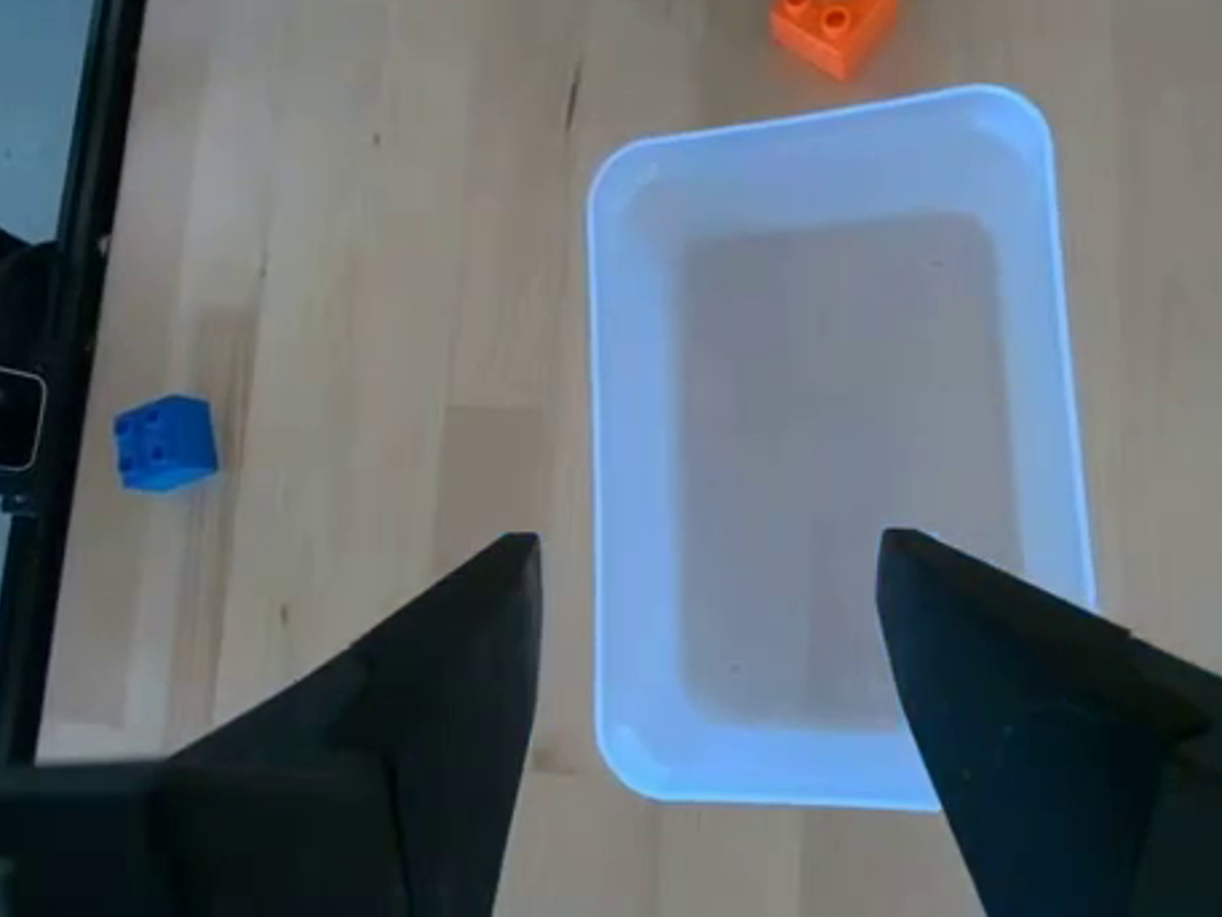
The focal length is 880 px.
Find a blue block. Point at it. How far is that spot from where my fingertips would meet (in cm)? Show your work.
Where the fingertips would meet: at (726, 584), depth ≈ 10.9 cm
Blue block: at (167, 439), depth ≈ 35.1 cm
Ahead = object depth − fingertip depth = 35.1 − 10.9 = 24.2 cm
Right of the fingertips ≈ -20.2 cm
Down from the fingertips ≈ -1.7 cm
Distance = √(ahead² + right² + down²) = √(24.2² + (-20.2)² + (-1.7)²) = 31.6 cm
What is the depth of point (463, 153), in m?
0.355
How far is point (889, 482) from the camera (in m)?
0.287
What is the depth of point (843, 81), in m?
0.311
